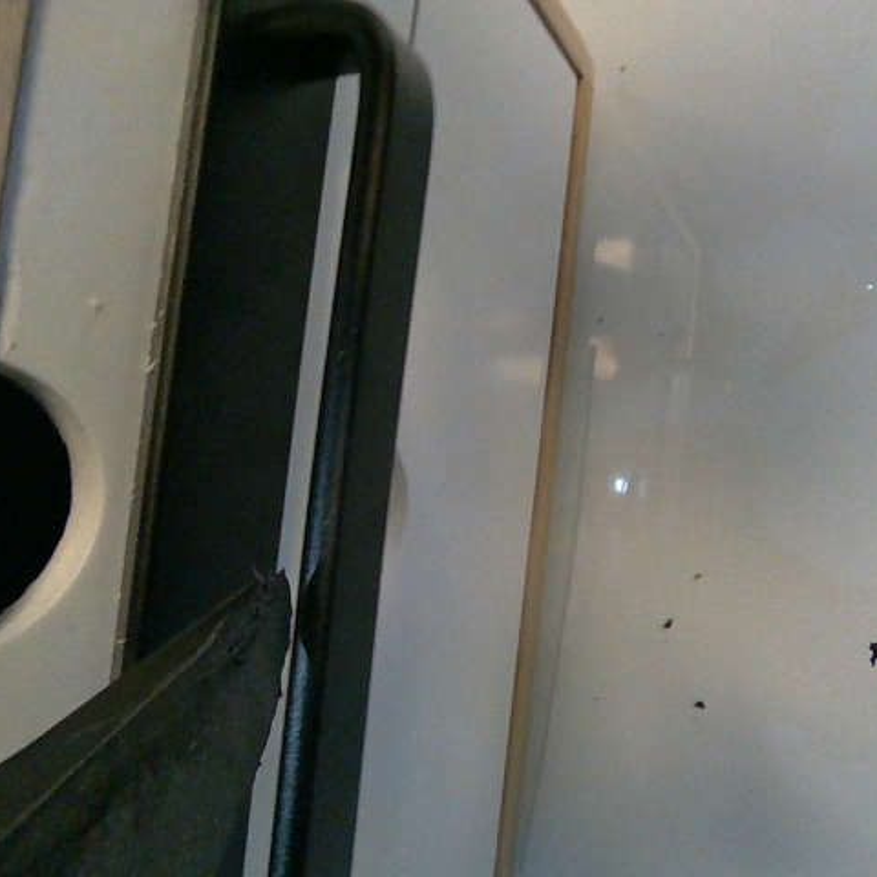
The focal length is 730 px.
How far to go forward till I'm level with the handle at (x=364, y=364)? [centimetres] Digits only.
2.2

Q: lateral offset of the handle at (x=364, y=364) from the end effector's fingertips. [centimetres]
left: 3.1

Camera frame question: should the TCP go up or down to point at the handle at (x=364, y=364)?
up

